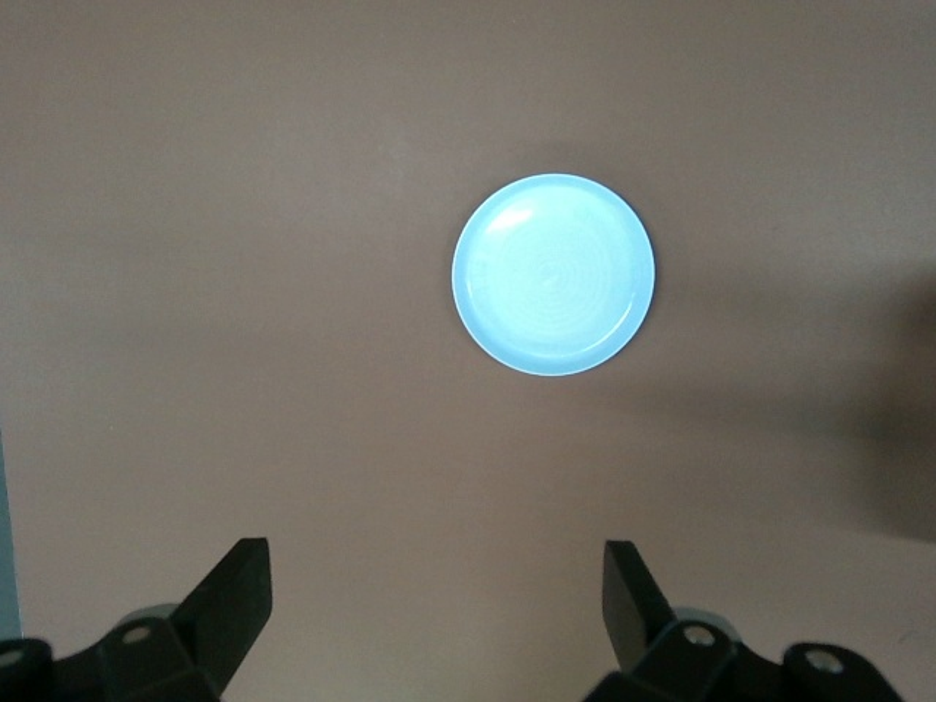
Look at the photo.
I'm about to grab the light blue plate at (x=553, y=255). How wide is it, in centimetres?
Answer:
19 centimetres
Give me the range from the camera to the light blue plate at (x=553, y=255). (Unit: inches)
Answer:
21 inches
